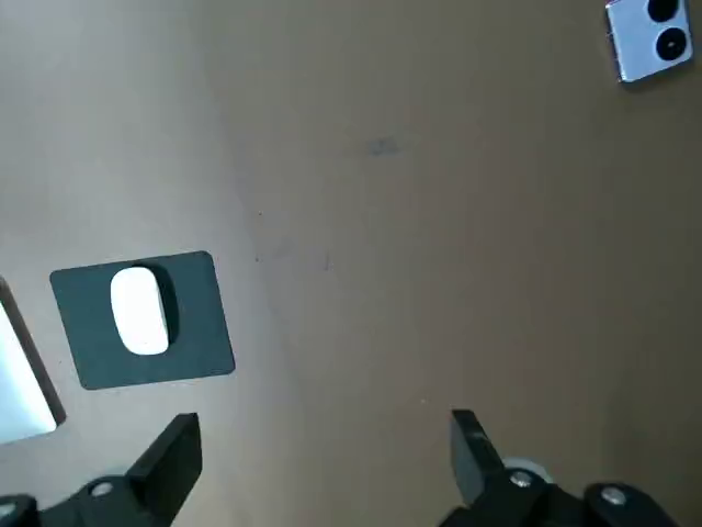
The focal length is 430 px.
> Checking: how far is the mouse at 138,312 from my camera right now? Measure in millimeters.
516 millimeters
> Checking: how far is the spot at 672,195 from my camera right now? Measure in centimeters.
49.8 centimeters
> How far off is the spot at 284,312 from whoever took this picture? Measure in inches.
21.0 inches
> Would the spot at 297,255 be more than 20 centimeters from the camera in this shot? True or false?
true
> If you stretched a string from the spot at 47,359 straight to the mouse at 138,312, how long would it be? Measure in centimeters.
15.8 centimeters
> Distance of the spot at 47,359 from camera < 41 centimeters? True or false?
false
